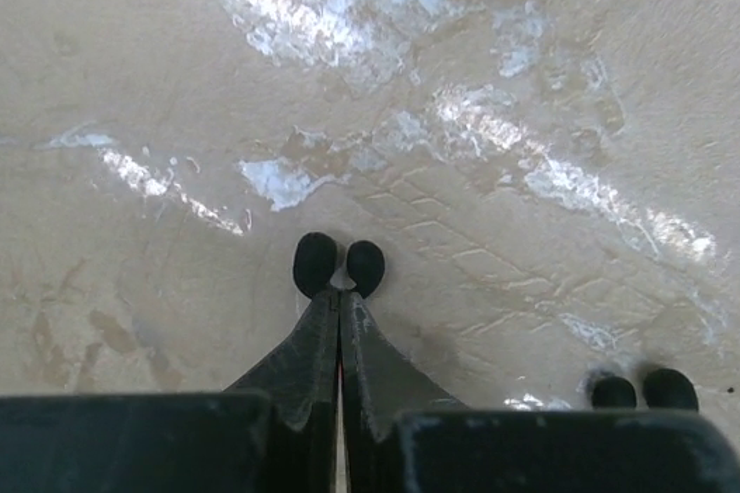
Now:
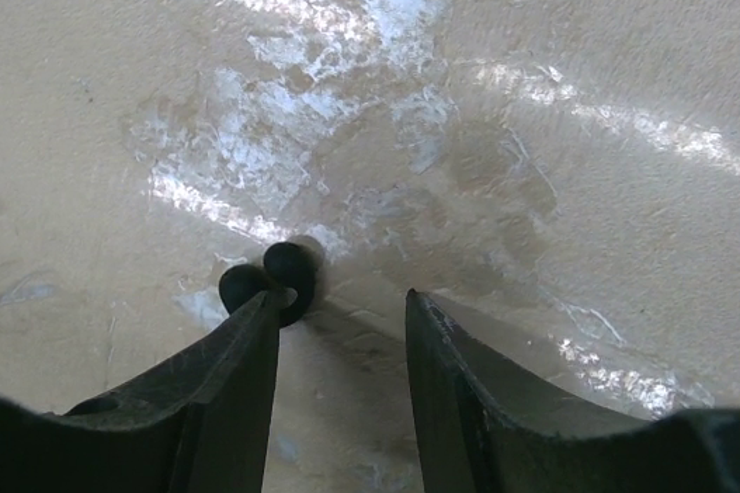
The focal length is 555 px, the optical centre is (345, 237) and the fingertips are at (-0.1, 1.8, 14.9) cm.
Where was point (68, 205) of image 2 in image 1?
[148, 57]
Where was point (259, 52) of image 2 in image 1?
out of view
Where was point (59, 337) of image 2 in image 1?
[106, 190]
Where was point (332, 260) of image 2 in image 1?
[409, 147]
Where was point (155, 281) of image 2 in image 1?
[225, 145]
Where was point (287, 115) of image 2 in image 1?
[393, 5]
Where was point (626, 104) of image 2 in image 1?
[699, 47]
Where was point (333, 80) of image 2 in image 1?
out of view
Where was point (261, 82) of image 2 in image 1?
out of view
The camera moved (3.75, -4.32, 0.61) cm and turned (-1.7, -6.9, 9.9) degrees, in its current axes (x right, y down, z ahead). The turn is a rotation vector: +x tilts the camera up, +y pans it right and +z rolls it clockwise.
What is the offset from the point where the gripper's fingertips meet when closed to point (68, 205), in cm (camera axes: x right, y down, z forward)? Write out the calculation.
Match in image 1: (148, 57)
Lens distortion: small
Corrected for the turn = (148, 57) rotated by (1.7, 6.9, -9.9) degrees = (191, 76)
Parallax in y = 76 - 205 = -129 px
Pixels from centre = 76 - 237 = -161 px
Depth = (focal length · move down - pixels from centre · move ahead) / parallax = (555 · (-4.32) - (-161) · 0.61) / (-129) = (-2397.6 - (-98.21)) / (-129) = -2299.39 / (-129) = 17.8 cm
Right of the camera = (x - centre x) · depth / focal length = (68 - 345) · 17.8 / 555 = -8.9 cm
Down from the camera = (y - centre y) · depth / focal length = (205 - 237) · 17.8 / 555 = -1.0 cm
From the fingertips = (right, down, depth) - fingertips = (-8.9, -1.0, 17.8) - (-0.1, 1.8, 14.9) = (-8.8, -2.8, 2.9) cm
Would closing now pinch that exact spot? no
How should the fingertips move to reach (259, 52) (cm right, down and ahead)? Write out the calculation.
Match in image 1: out of view, so can't triangulate
Estimated depth ≈ 15.3 cm
Right of the camera = (x - centre x) · depth / focal length = (259 - 345) · 15.3 / 555 = -2.4 cm
Down from the camera = (y - centre y) · depth / focal length = (52 - 237) · 15.3 / 555 = -5.1 cm
From the fingertips = (right, down, depth) - fingertips = (-2.4, -5.1, 15.3) - (-0.1, 1.8, 14.9) = (-2.3, -6.9, 0.4) cm
Would closing now pinch that exact spot? no
